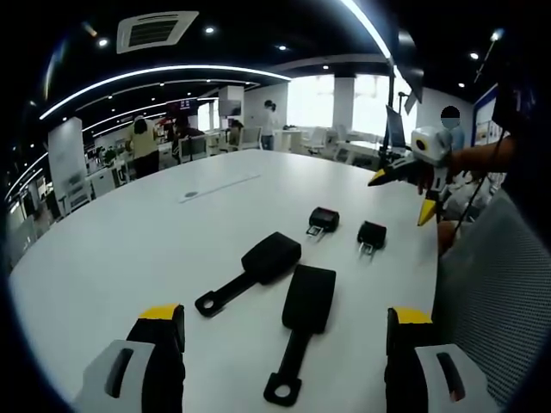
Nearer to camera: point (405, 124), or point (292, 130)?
Point (405, 124).
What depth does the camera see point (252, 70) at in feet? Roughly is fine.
Approx. 11 feet.
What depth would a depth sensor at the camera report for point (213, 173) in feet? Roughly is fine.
Approx. 2 feet.
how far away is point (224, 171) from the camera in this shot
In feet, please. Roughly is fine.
Approx. 2 feet.
